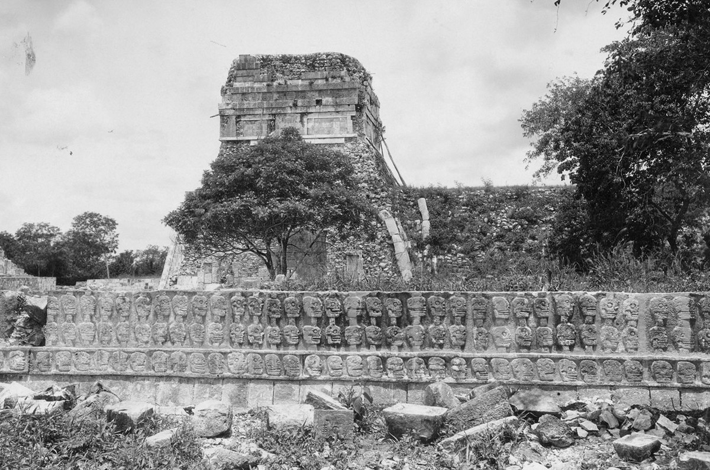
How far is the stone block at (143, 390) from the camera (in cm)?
714.1
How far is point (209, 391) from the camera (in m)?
6.953
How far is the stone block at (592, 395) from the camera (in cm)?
628.5
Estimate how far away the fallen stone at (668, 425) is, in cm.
514.1
